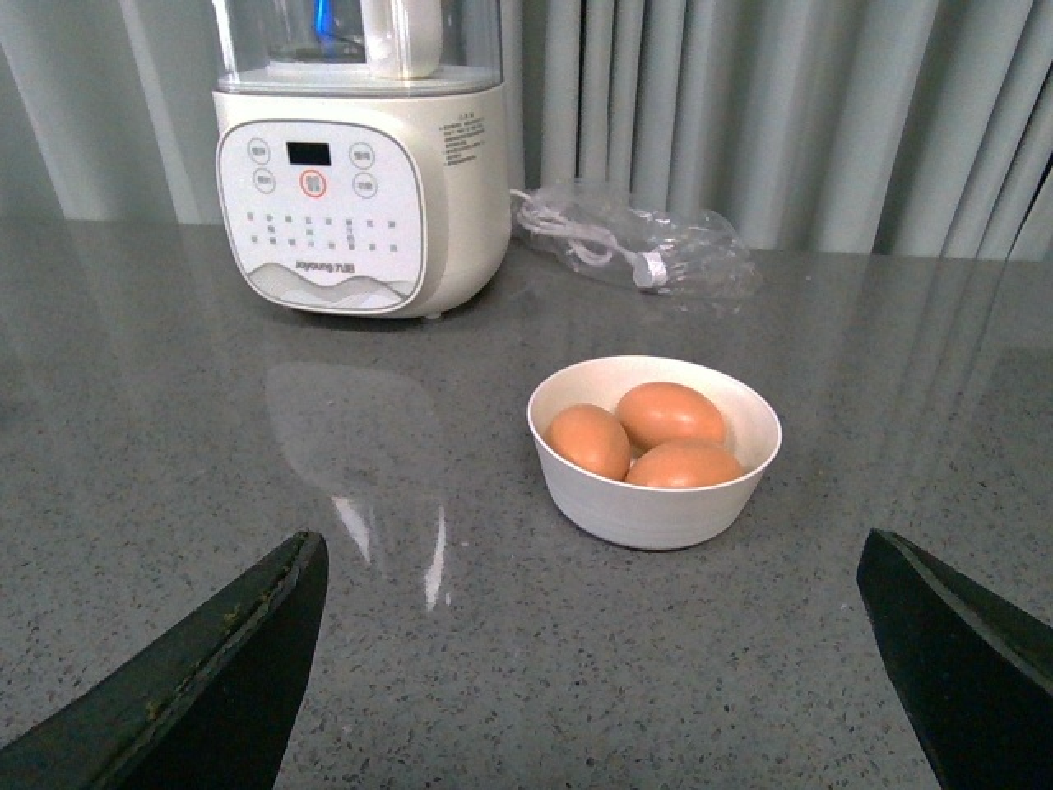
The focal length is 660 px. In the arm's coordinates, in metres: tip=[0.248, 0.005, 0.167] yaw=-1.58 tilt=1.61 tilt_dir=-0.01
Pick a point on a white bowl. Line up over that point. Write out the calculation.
White bowl: pixel (634, 517)
Spot straight below the gripper: below the picture
Gap right in the picture ≈ 0.034 m
Gap up in the picture ≈ 0.147 m
Picture right, in the arm's axes = (cos(yaw), sin(yaw)) = (cos(-1.58), sin(-1.58)) = (-0.009, -1.000)
Picture up, in the arm's axes = (-sin(yaw), cos(yaw)) = (1.000, -0.009)
Move = gap right * picture right + gap up * picture up = 0.034 * (-0.009, -1.000) + 0.147 * (1.000, -0.009) = (0.147, -0.035) m
New position = tip + move = (0.248, 0.005) + (0.147, -0.035) = (0.395, -0.030) m
Length of the move = sqrt(0.147^2 + (-0.035)^2) = 0.151 m
Lined up before the move (within 0.02 m)? 0.151 >= 0.02, so no
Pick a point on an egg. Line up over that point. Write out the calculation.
Egg: pixel (586, 435)
Spot straight below the gripper: below the picture
Gap right in the picture ≈ 0.016 m
Gap up in the picture ≈ 0.188 m
Picture right, in the arm's axes = (cos(yaw), sin(yaw)) = (cos(-1.58), sin(-1.58)) = (-0.009, -1.000)
Picture up, in the arm's axes = (-sin(yaw), cos(yaw)) = (1.000, -0.009)
Move = gap right * picture right + gap up * picture up = 0.016 * (-0.009, -1.000) + 0.188 * (1.000, -0.009) = (0.188, -0.018) m
New position = tip + move = (0.248, 0.005) + (0.188, -0.018) = (0.436, -0.013) m
Length of the move = sqrt(0.188^2 + (-0.018)^2) = 0.189 m
Lined up before the move (within 0.02 m)? 0.189 >= 0.02, so no
